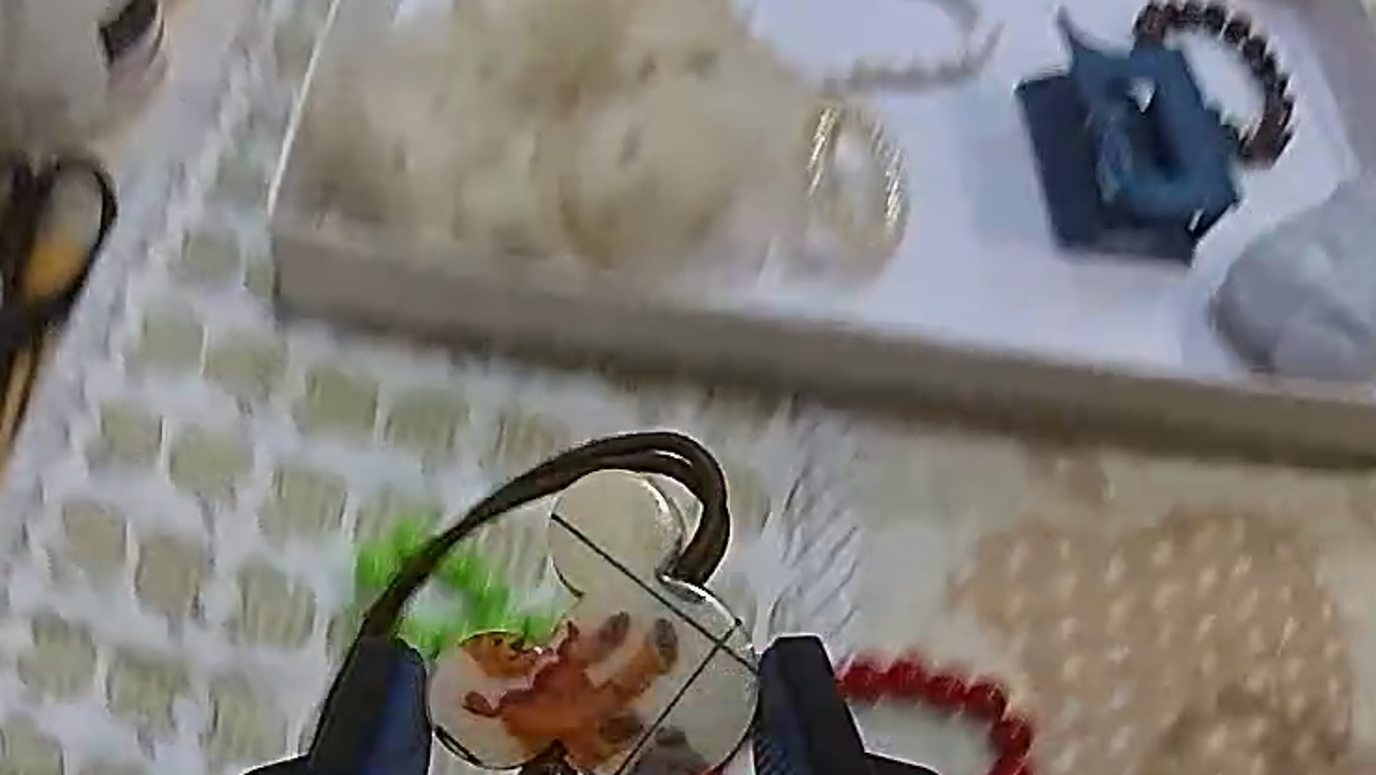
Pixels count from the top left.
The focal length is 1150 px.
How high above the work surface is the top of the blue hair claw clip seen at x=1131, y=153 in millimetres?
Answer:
about 33 mm
